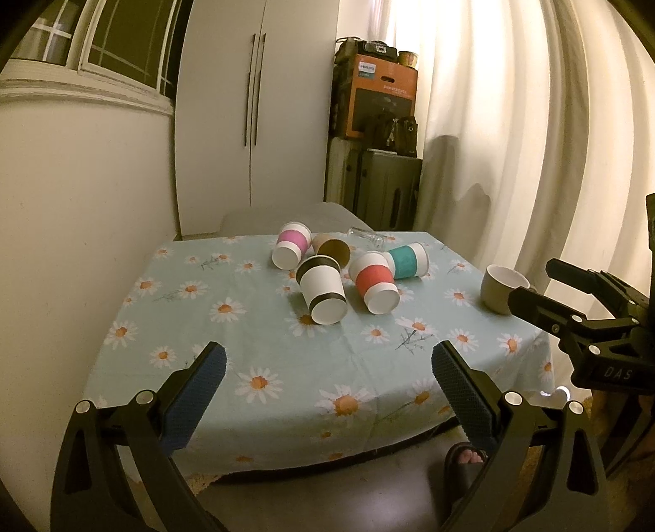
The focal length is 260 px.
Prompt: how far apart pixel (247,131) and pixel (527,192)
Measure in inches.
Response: ~59.8 inches

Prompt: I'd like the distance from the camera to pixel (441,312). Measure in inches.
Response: ~16.4 inches

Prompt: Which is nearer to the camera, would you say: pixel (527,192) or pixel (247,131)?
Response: pixel (527,192)

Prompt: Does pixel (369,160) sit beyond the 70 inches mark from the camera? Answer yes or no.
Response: no

